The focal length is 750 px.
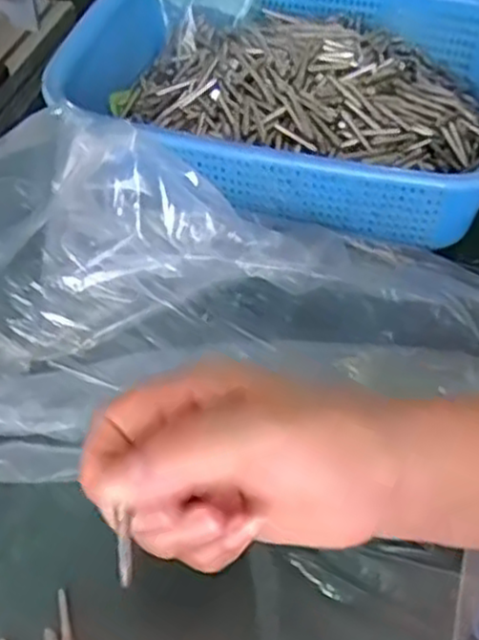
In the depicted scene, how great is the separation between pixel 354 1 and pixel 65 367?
0.34 metres

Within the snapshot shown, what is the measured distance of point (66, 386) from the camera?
36.0 centimetres

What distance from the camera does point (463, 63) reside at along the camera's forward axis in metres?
0.53

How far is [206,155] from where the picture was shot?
1.349 ft

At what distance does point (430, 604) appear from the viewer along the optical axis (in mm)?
313

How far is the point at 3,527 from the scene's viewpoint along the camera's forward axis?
1.117 ft

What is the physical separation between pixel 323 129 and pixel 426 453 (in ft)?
0.82

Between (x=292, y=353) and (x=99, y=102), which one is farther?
(x=99, y=102)

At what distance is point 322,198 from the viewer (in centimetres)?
42.7

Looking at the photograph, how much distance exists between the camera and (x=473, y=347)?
0.38m

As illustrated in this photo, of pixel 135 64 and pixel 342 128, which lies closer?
pixel 342 128

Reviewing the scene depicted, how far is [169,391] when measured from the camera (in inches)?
10.83

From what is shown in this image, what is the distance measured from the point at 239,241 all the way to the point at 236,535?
0.517 feet

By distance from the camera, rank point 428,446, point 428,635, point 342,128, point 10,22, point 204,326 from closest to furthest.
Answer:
point 428,446 < point 428,635 < point 204,326 < point 342,128 < point 10,22

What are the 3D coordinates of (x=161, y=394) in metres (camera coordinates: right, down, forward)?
(-0.029, 0.028, 0.276)

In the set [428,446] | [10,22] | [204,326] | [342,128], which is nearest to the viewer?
[428,446]

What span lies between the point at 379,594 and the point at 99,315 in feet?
0.62

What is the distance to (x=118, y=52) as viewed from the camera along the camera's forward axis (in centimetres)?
52.6

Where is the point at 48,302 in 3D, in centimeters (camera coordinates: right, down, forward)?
(-9.7, -0.9, 37.5)

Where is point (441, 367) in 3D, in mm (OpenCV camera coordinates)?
(104, 25, 387)

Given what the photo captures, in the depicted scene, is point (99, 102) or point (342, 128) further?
point (99, 102)

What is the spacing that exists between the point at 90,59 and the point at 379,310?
0.27m

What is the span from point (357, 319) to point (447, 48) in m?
0.26
